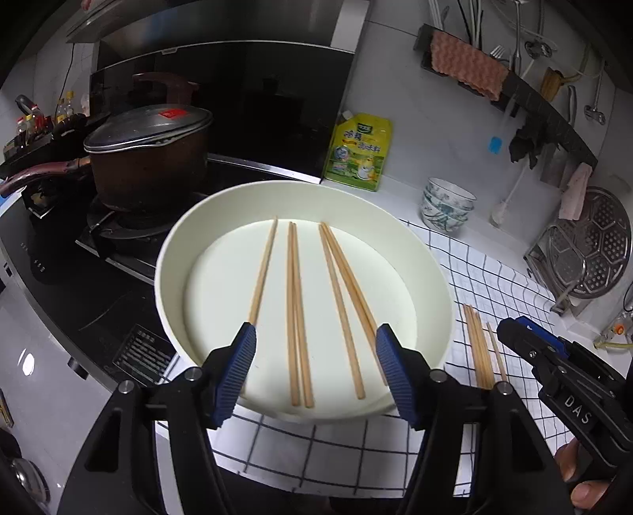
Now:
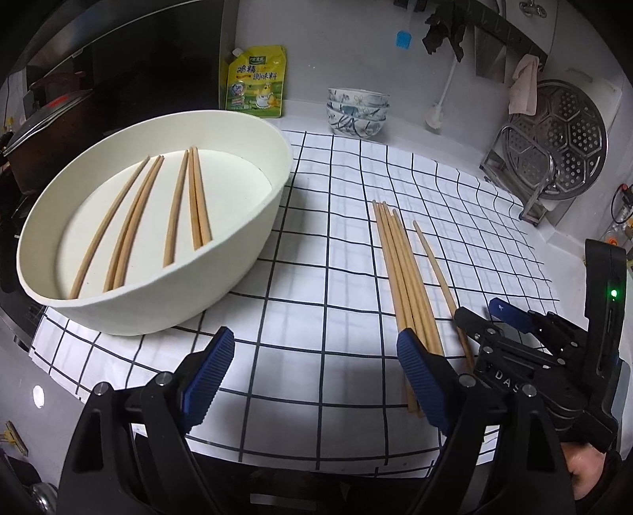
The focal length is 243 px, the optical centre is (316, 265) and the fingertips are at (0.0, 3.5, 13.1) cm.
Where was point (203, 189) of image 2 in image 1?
[354, 280]
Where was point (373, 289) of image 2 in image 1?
[467, 378]
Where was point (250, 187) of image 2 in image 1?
[394, 290]
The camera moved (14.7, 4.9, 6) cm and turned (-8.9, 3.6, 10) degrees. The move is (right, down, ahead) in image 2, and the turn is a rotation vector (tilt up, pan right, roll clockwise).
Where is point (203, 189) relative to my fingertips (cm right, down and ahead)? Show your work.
Same point in image 1: (354, 280)
Lens distortion: too large to triangulate
Estimated depth ≈ 23.0 cm
Right of the camera ≈ -12.0 cm
Down from the camera ≈ -8.1 cm
Offset = (right, down, depth) - fingertips = (-12.0, -8.1, 23.0) - (0.0, 3.5, 13.1) = (-12.0, -11.6, 9.9) cm
Would the fingertips close on that exact spot? no
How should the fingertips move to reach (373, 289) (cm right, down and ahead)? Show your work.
Same point in image 1: (467, 378)
Lens distortion: too large to triangulate
Estimated depth ≈ 21.4 cm
Right of the camera ≈ 5.2 cm
Down from the camera ≈ 2.2 cm
Offset = (right, down, depth) - fingertips = (5.2, 2.2, 21.4) - (0.0, 3.5, 13.1) = (5.2, -1.3, 8.3) cm
Would the fingertips close on that exact spot? no
